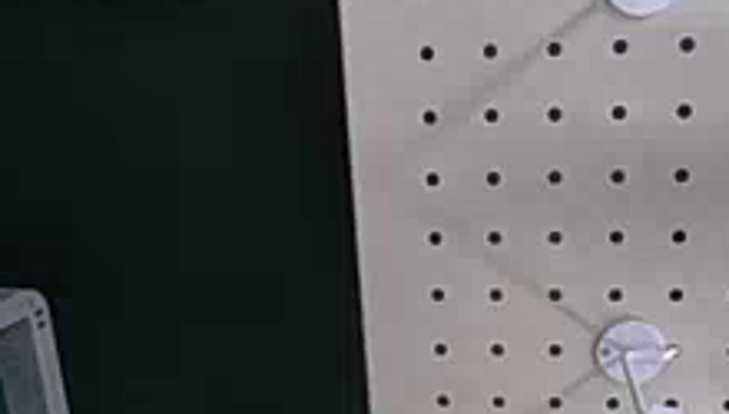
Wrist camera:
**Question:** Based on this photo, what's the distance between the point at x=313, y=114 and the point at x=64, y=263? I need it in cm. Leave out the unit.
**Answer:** 16.3

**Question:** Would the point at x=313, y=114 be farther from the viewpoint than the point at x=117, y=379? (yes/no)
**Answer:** no

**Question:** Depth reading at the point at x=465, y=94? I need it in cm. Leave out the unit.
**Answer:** 32.8

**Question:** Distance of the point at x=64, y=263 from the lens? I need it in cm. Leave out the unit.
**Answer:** 41.1

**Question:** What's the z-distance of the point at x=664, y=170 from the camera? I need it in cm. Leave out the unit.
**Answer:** 31.3

